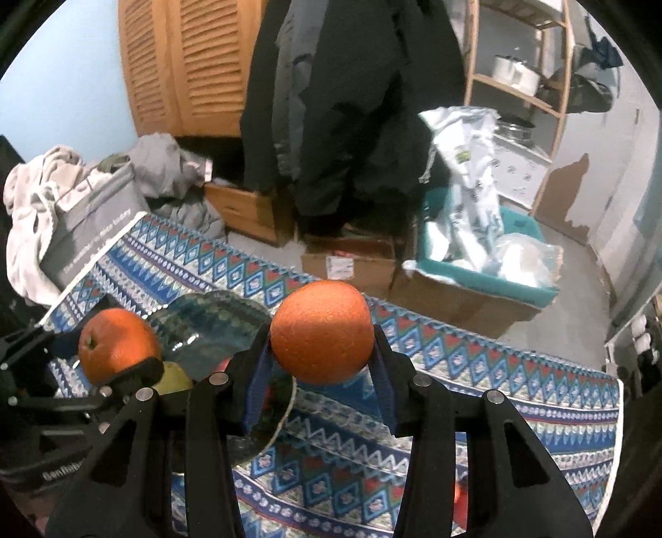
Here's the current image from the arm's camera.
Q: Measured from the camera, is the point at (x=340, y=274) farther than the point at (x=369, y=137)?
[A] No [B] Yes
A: B
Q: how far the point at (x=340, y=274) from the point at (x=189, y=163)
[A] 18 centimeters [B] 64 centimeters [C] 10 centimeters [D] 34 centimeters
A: B
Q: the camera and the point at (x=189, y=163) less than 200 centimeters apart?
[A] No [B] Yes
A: B
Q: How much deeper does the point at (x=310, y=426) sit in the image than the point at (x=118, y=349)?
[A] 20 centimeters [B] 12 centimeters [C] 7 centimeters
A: B
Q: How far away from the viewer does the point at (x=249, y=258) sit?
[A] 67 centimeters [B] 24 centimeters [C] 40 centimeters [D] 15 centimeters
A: C
